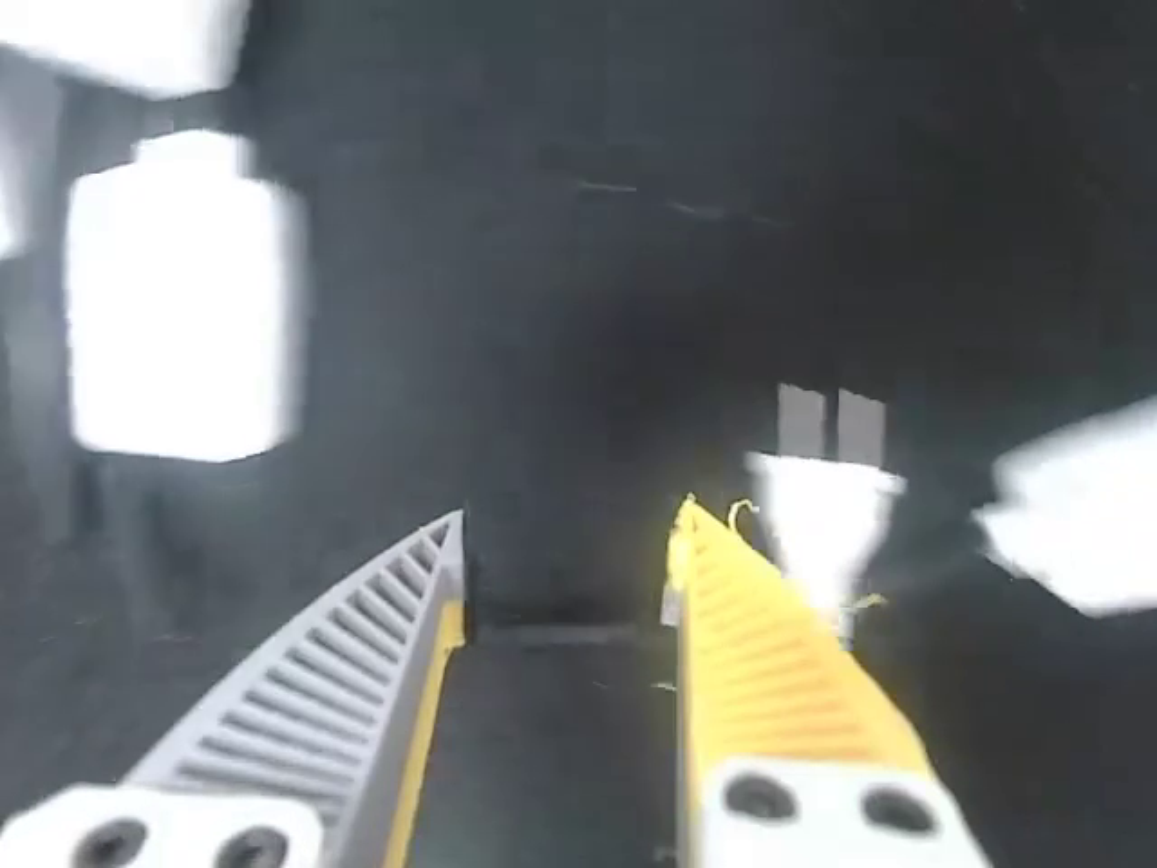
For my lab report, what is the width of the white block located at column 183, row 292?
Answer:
4.7 cm.
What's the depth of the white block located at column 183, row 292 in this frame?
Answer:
16.3 cm.
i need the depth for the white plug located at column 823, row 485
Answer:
17.6 cm.
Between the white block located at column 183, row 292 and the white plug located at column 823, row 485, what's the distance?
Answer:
13.7 cm.
